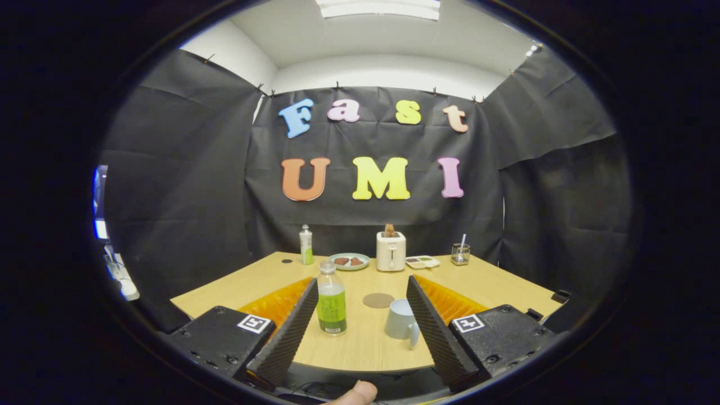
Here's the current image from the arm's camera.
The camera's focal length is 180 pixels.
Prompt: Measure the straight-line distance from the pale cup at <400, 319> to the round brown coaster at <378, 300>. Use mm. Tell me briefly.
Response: Looks like 203 mm.

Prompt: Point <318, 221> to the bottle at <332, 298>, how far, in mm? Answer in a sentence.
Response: My estimate is 804 mm.

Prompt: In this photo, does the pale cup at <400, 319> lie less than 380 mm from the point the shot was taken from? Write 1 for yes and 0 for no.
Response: 1

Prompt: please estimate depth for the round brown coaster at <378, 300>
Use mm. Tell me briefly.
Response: Somewhere near 463 mm.

